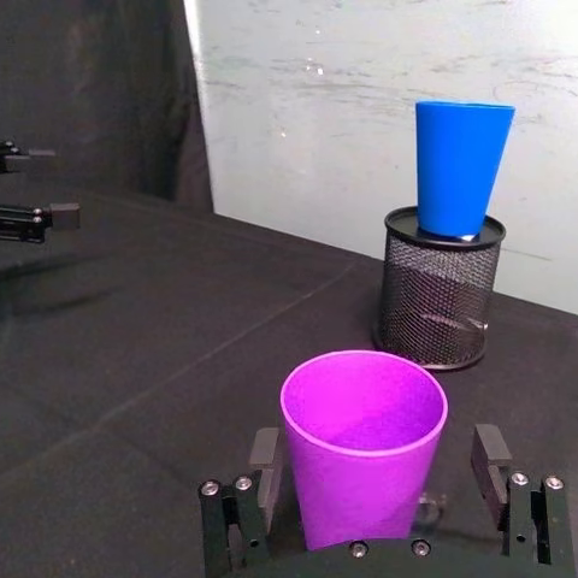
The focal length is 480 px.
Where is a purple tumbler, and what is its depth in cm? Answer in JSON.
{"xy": [363, 453], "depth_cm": 15.3}
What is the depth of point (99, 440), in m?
0.264
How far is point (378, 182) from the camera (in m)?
0.818
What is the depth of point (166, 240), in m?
0.560
